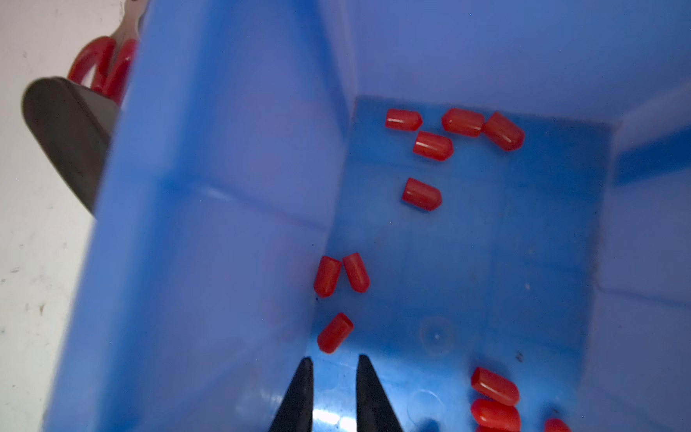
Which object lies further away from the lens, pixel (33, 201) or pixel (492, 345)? pixel (33, 201)
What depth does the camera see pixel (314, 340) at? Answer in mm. 139 mm
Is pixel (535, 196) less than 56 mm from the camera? no
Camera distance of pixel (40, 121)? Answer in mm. 110 mm
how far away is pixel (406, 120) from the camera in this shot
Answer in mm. 140 mm
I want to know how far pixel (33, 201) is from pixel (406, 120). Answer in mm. 264 mm
